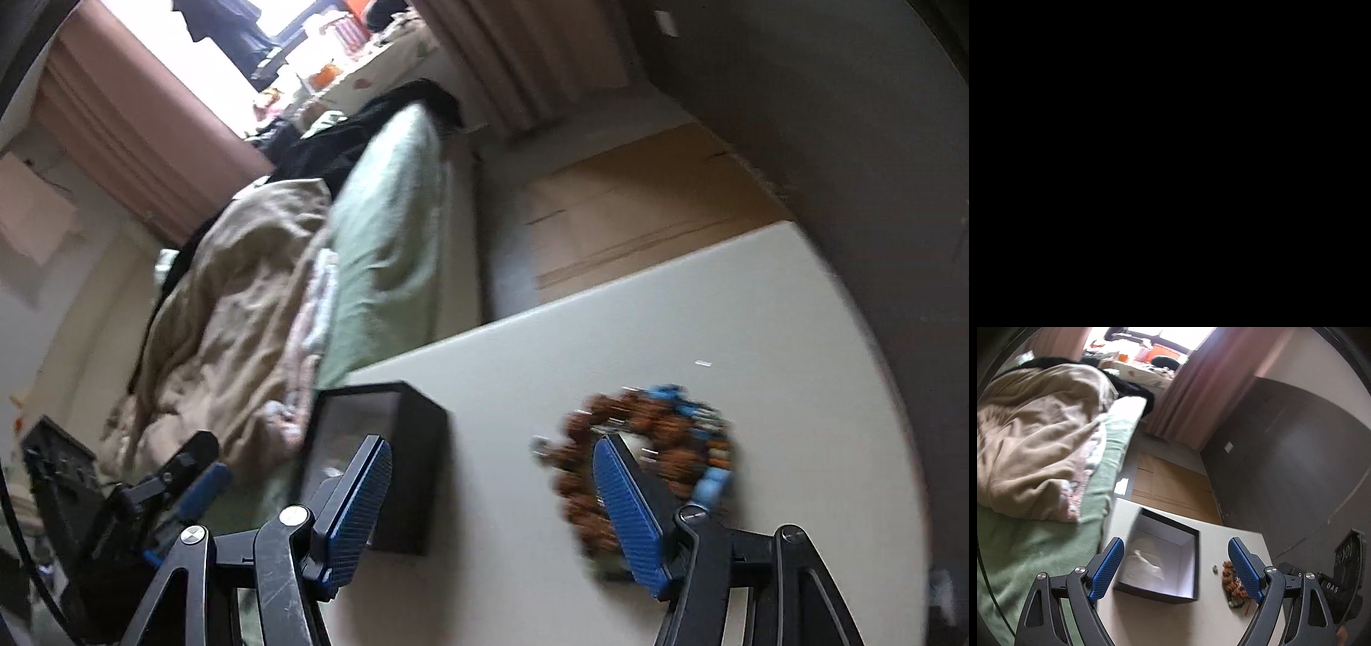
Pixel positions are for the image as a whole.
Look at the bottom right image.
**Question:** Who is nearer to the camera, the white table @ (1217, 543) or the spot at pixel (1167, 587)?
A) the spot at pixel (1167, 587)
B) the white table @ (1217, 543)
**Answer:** A) the spot at pixel (1167, 587)

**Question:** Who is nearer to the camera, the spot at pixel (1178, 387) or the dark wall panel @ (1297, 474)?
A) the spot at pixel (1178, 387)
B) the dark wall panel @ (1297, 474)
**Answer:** B) the dark wall panel @ (1297, 474)

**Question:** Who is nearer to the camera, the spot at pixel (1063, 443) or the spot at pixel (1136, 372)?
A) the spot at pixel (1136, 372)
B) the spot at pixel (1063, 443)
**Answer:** B) the spot at pixel (1063, 443)

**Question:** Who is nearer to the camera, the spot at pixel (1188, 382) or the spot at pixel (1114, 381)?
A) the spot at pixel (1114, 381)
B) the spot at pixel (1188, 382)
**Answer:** A) the spot at pixel (1114, 381)

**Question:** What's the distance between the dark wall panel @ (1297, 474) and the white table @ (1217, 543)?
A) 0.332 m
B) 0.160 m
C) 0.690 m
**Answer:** C) 0.690 m

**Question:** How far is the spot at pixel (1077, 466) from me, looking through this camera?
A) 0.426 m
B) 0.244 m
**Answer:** B) 0.244 m

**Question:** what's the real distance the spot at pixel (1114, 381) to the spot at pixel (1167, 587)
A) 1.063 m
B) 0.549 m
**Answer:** A) 1.063 m

